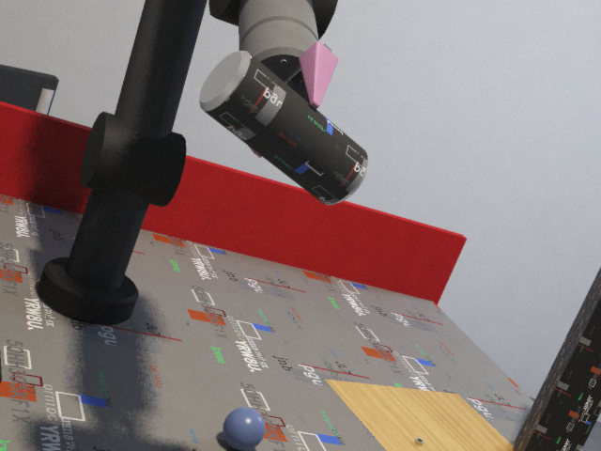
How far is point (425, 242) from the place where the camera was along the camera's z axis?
5.408 ft

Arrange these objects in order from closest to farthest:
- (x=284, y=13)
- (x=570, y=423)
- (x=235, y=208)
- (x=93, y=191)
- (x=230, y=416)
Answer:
(x=284, y=13), (x=230, y=416), (x=570, y=423), (x=93, y=191), (x=235, y=208)

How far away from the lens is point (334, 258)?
1601 millimetres

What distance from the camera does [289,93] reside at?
2.210ft

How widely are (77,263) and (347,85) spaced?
253.3 cm

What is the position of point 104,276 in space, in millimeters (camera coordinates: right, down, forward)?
(-230, 60, 1090)

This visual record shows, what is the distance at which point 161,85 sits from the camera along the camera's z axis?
3.450 ft

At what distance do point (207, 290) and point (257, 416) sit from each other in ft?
1.363

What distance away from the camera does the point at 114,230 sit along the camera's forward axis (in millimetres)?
1073

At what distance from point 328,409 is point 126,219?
0.327m

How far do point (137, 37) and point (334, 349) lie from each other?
510mm

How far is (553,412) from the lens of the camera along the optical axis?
3.297ft

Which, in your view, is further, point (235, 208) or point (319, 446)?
point (235, 208)

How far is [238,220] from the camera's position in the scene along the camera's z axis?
1.517 meters

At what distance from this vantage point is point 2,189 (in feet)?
4.517

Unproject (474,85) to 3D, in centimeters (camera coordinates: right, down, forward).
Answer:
(66.0, -53.2, 351.7)

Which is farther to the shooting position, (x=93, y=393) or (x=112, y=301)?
(x=112, y=301)
